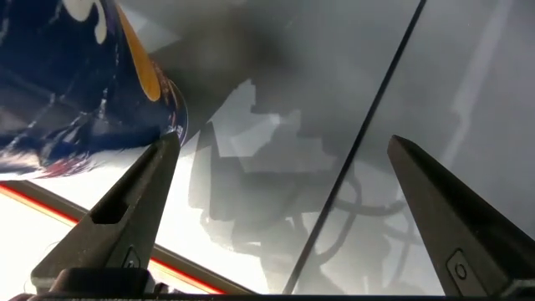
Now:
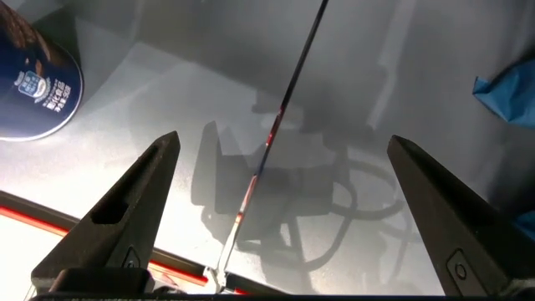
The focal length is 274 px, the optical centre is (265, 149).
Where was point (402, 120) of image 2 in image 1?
[467, 165]
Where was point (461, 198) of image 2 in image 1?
on the gripper
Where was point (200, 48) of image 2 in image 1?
[275, 73]
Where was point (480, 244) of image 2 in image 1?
on the gripper
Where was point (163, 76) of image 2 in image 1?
[236, 98]
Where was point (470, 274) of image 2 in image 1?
on the gripper
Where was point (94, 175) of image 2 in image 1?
hidden
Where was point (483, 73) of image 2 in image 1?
out of view
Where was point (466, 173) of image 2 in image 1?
[527, 225]
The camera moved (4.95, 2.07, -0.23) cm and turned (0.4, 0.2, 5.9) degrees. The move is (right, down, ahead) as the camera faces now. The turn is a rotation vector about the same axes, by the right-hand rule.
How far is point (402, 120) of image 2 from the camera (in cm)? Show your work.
In image 1: (467, 165)
Lens distortion: small
Corrected for the turn = (467, 165) rotated by (-0.4, -0.2, -5.9) degrees = (466, 146)
Parallax in x = 466 − 402 = 64 px
Pixels from centre = 466 − 265 = 201 px
Depth = (focal length × move right − pixels from centre × move ahead) / parallax = (274 × 4.95 − 201 × (-0.23)) / 64 = (1356.3 − (-46.23)) / 64 = 1402.53 / 64 = 21.9 cm
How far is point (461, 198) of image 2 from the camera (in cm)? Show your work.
In image 1: it moves with the camera, so can't triangulate
Depth by eye ≈ 8.3 cm
